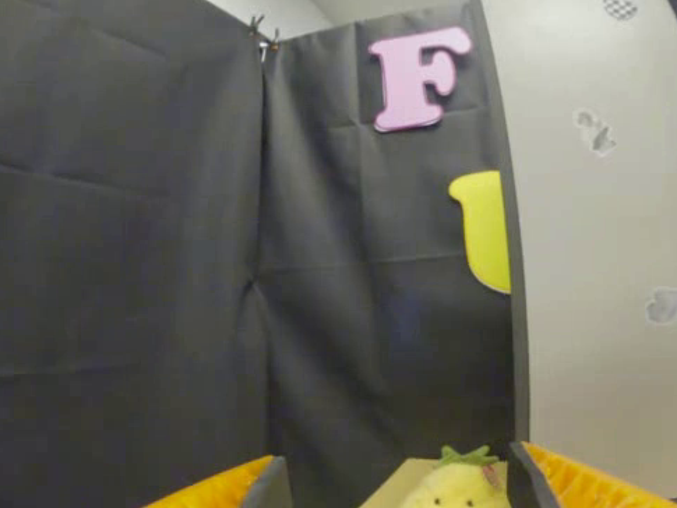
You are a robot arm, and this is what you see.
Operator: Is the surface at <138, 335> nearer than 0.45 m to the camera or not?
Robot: No.
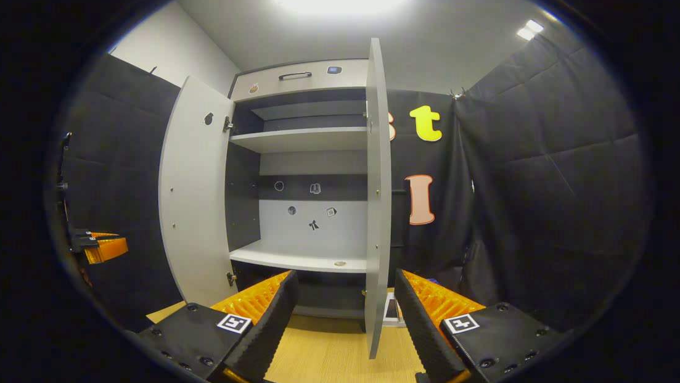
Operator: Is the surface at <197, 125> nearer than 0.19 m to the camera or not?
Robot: No.
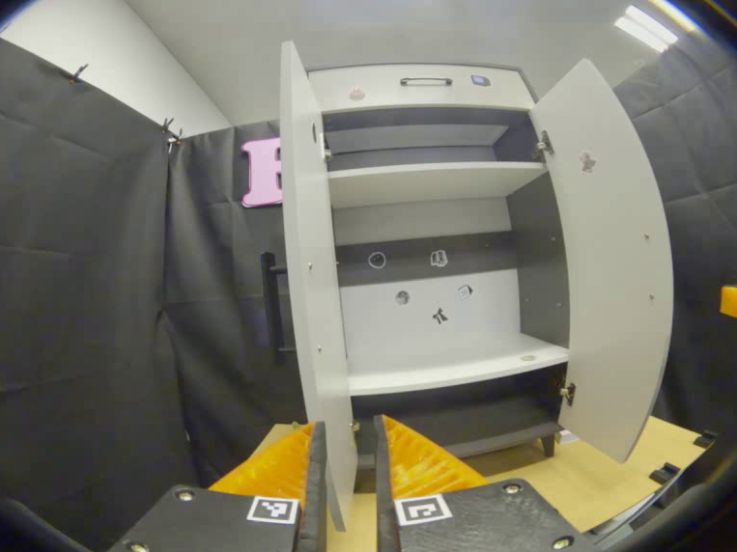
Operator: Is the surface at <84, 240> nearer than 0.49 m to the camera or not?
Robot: Yes.
